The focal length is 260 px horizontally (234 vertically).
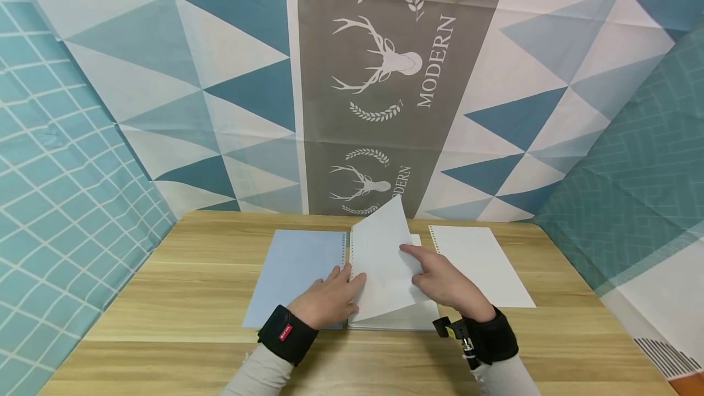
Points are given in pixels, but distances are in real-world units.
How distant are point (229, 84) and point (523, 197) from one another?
31.44 inches

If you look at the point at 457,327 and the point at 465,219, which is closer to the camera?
the point at 457,327

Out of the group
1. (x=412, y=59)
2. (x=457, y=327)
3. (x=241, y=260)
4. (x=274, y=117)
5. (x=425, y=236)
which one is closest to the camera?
(x=457, y=327)

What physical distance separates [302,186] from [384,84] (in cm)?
32.6

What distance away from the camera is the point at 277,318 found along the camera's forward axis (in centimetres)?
35.3

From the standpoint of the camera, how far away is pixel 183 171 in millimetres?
591

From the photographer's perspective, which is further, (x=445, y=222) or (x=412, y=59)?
(x=445, y=222)

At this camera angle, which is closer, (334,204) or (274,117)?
(274,117)

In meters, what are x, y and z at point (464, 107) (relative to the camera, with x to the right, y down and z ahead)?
(0.205, -0.192, 0.493)

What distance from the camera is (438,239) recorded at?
67.2 cm

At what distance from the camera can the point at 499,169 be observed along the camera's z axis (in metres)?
0.59

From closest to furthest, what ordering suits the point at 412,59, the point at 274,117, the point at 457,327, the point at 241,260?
1. the point at 457,327
2. the point at 412,59
3. the point at 274,117
4. the point at 241,260

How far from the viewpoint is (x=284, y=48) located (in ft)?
1.40

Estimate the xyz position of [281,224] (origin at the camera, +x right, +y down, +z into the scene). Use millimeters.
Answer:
(-202, 77, 672)

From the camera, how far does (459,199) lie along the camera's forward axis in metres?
0.67

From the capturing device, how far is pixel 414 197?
65.8 centimetres

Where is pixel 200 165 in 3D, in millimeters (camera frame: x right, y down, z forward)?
(-362, -82, 587)

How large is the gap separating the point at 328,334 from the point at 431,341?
18.8 centimetres

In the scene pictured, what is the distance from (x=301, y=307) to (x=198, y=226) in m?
0.44

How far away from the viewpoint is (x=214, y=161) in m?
0.58

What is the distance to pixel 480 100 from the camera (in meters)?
0.48

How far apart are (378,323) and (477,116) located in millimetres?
483

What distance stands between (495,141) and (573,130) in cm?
16.0
